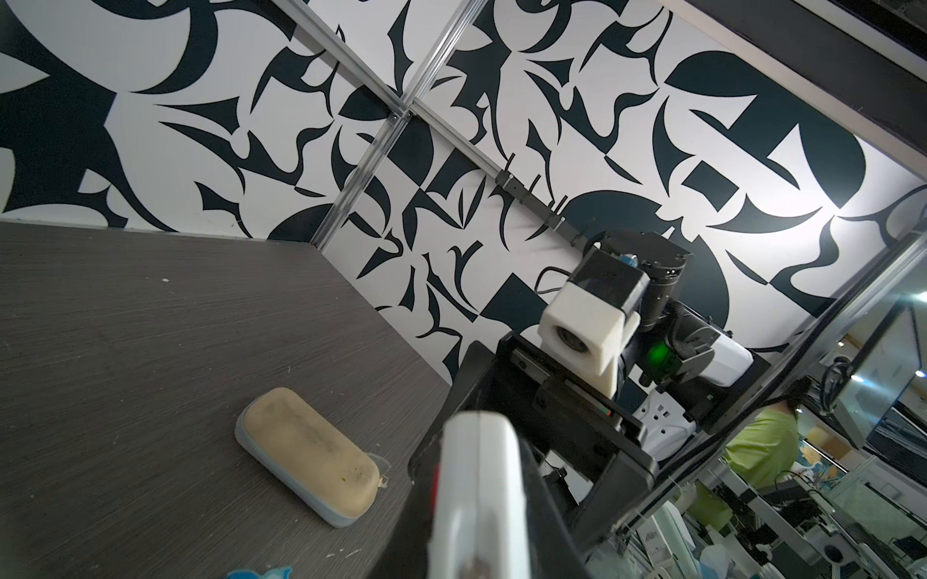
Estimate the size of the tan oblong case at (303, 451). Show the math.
True size ≈ 17.9 cm
Edge pixels: (244, 408), (372, 503)
Apparent size = √((372 - 244)² + (503 - 408)²) = 159 px
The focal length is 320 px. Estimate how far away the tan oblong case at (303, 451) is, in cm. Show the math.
Depth = focal length × true size / apparent size = 320 × 17.9 / 159 = 36.0 cm
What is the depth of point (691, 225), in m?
0.70
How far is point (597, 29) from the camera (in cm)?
74.0
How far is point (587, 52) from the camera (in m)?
0.75
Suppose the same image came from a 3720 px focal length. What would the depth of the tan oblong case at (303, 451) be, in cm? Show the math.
Depth = focal length × true size / apparent size = 3720 × 17.9 / 159 = 418.8 cm
